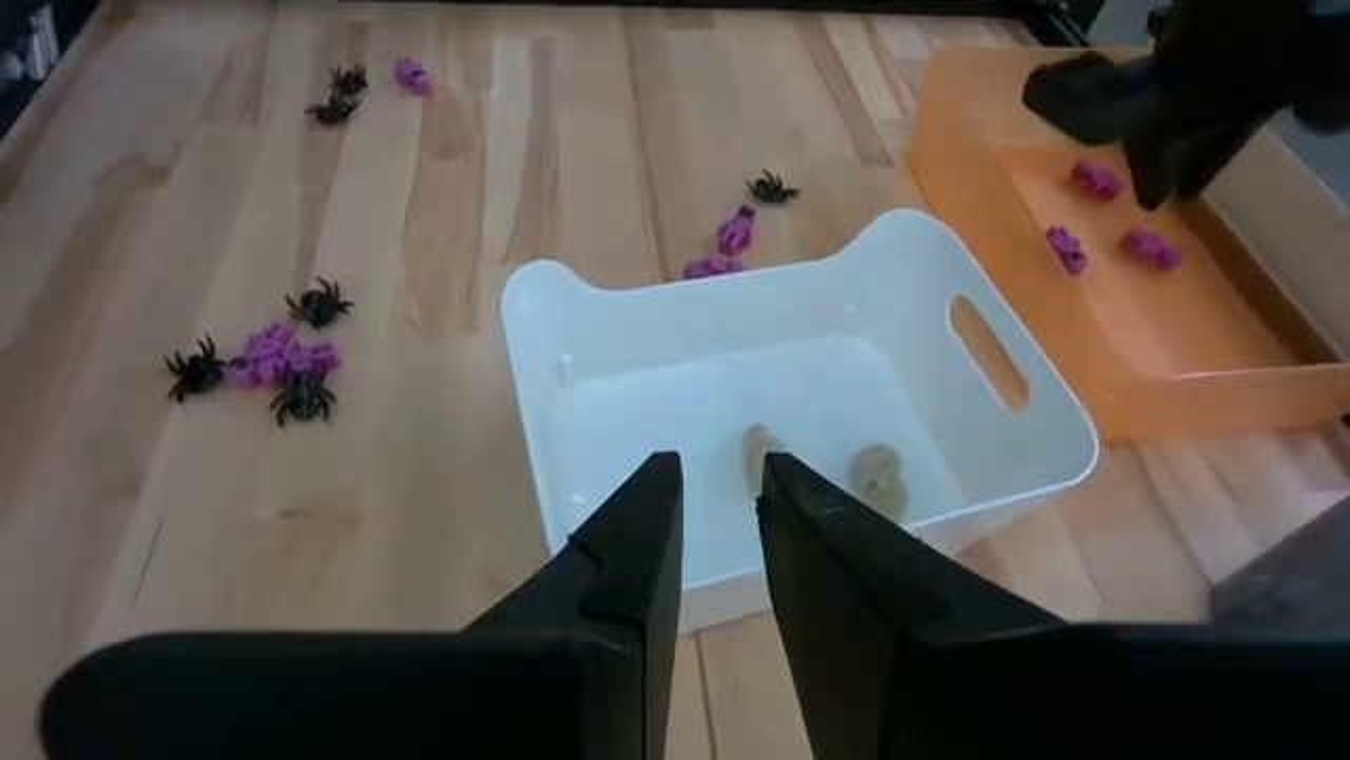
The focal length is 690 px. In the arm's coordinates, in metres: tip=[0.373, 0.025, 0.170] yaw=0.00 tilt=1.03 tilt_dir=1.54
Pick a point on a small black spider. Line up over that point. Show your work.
Small black spider: pixel (306, 400)
Going straight down, the gripper lands at: (677, 728)
Gap right in the image ≈ -0.167 m
Gap up in the image ≈ 0.128 m
Image right, in the arm's axes = (cos(yaw), sin(yaw)) = (cos(0.00), sin(0.00)) = (1.000, 0.000)
Image up, in the arm's axes = (-sin(yaw), cos(yaw)) = (0.000, 1.000)
Move = gap right * image right + gap up * image up = -0.167 * (1.000, 0.000) + 0.128 * (0.000, 1.000) = (-0.167, 0.128) m
Target = tip + move = (0.373, 0.025) + (-0.167, 0.128) = (0.206, 0.153) m
Length of the move = sqrt((-0.167)^2 + 0.128^2) = 0.210 m
Lined up already (within 0.02 m)? 0.210 >= 0.02, so no
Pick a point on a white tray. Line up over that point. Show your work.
White tray: pixel (813, 349)
Going straight down, the gripper lands at: (677, 728)
Gap right in the image ≈ 0.069 m
Gap up in the image ≈ 0.174 m
Image right, in the arm's axes = (cos(yaw), sin(yaw)) = (cos(0.00), sin(0.00)) = (1.000, 0.000)
Image up, in the arm's axes = (-sin(yaw), cos(yaw)) = (0.000, 1.000)
Move = gap right * image right + gap up * image up = 0.069 * (1.000, 0.000) + 0.174 * (0.000, 1.000) = (0.069, 0.174) m
Target = tip + move = (0.373, 0.025) + (0.069, 0.174) = (0.442, 0.199) m
Length of the move = sqrt(0.069^2 + 0.174^2) = 0.187 m
Lined up already (within 0.02 m)? 0.187 >= 0.02, so no
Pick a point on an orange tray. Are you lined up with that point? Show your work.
Orange tray: pixel (1188, 351)
Going straight down, the gripper lands at: (677, 728)
Gap right in the image ≈ 0.286 m
Gap up in the image ≈ 0.192 m
Image right, in the arm's axes = (cos(yaw), sin(yaw)) = (cos(0.00), sin(0.00)) = (1.000, 0.000)
Image up, in the arm's axes = (-sin(yaw), cos(yaw)) = (0.000, 1.000)
Move = gap right * image right + gap up * image up = 0.286 * (1.000, 0.000) + 0.192 * (0.000, 1.000) = (0.286, 0.192) m
Target = tip + move = (0.373, 0.025) + (0.286, 0.192) = (0.659, 0.217) m
Length of the move = sqrt(0.286^2 + 0.192^2) = 0.344 m
Lined up (within 0.02 m)? 0.344 >= 0.02, so no
